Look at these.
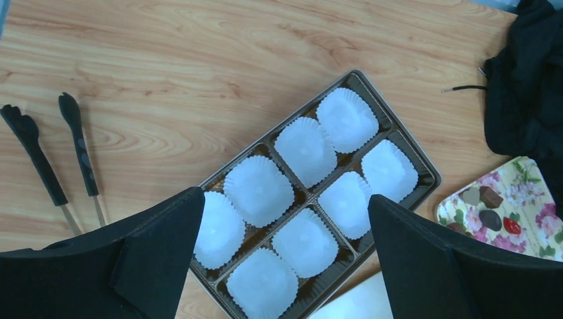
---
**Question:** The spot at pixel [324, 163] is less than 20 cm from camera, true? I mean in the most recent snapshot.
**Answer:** nope

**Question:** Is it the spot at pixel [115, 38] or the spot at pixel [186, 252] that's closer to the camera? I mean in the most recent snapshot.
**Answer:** spot at pixel [186, 252]

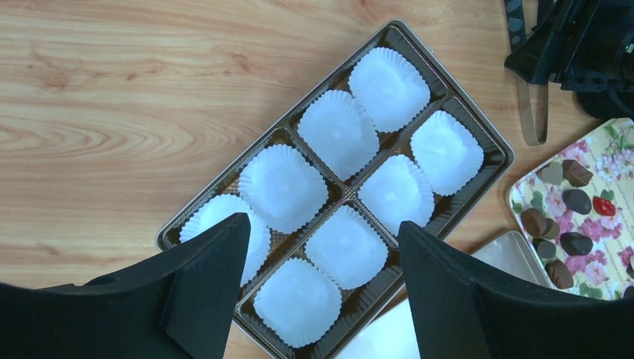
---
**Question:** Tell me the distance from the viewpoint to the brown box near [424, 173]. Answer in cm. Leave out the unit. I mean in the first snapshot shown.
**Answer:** 40.2

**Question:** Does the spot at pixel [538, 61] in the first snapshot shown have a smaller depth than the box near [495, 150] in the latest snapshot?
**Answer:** nope

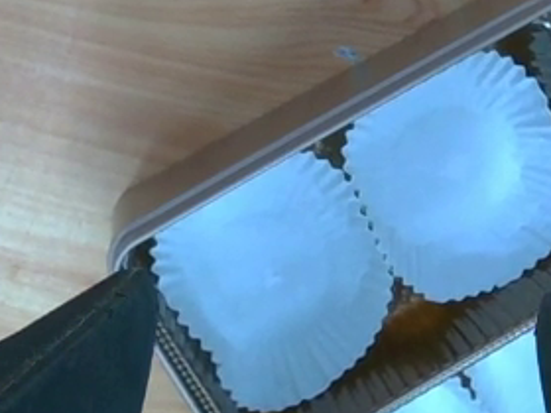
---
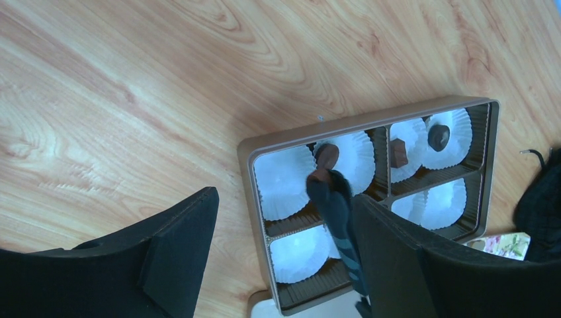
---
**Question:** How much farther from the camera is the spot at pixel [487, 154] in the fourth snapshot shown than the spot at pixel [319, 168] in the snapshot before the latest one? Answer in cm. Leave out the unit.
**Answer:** 7.6

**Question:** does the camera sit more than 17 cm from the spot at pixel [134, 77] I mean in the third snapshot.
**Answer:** yep

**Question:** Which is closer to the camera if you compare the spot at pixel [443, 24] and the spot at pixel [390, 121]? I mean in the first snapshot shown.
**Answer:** spot at pixel [390, 121]

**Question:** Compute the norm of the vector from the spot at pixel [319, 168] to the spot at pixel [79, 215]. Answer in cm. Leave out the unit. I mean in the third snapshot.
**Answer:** 8.6

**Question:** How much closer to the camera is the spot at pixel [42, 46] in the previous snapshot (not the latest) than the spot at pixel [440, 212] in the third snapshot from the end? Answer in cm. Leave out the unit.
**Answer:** 7.3

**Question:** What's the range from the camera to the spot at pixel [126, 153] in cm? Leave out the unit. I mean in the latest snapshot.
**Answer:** 27.4

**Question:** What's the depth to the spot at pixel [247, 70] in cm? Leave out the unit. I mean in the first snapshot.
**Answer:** 40.7

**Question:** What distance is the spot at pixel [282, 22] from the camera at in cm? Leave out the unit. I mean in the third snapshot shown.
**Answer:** 29.9

